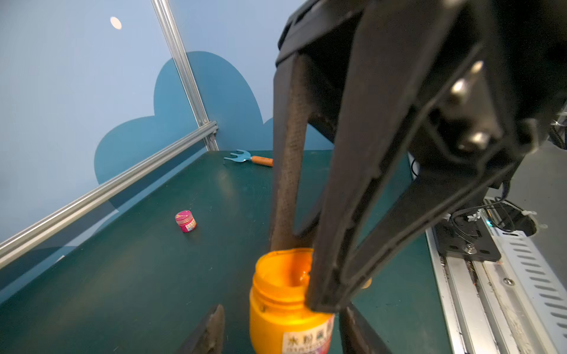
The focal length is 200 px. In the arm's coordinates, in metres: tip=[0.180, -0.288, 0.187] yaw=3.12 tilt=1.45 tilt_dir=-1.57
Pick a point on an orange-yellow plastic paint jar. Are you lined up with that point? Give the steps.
Orange-yellow plastic paint jar: at (288, 329)
Spot straight below the gripper: (279, 305)
Gap right in the image ≈ 0.005 m
Gap up in the image ≈ -0.017 m
Image right, in the arm's axes = (cos(yaw), sin(yaw)) = (cos(3.12), sin(3.12)) = (-1.000, 0.022)
Image up, in the arm's axes = (-sin(yaw), cos(yaw)) = (-0.022, -1.000)
Move = gap right × image right + gap up × image up = 0.005 × (-1.000, 0.022) + (-0.017) × (-0.022, -1.000) = (-0.005, 0.017) m
New position = tip + move = (0.180, -0.288) + (-0.005, 0.017) = (0.175, -0.271) m
Length of the move = √((-0.005)² + 0.017²) = 0.018 m
Lined up (within 0.02 m)? 0.018 < 0.02, so yes
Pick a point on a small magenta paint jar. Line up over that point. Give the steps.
Small magenta paint jar: at (186, 221)
Spot straight below the gripper: (279, 305)
Gap right in the image ≈ -0.223 m
Gap up in the image ≈ 0.260 m
Image right, in the arm's axes = (cos(yaw), sin(yaw)) = (cos(3.12), sin(3.12)) = (-1.000, 0.022)
Image up, in the arm's axes = (-sin(yaw), cos(yaw)) = (-0.022, -1.000)
Move = gap right × image right + gap up × image up = -0.223 × (-1.000, 0.022) + 0.260 × (-0.022, -1.000) = (0.217, -0.265) m
New position = tip + move = (0.180, -0.288) + (0.217, -0.265) = (0.397, -0.553) m
Length of the move = √(0.217² + (-0.265)²) = 0.343 m
Lined up before moving (within 0.02 m)? 0.343 ≥ 0.02, so no
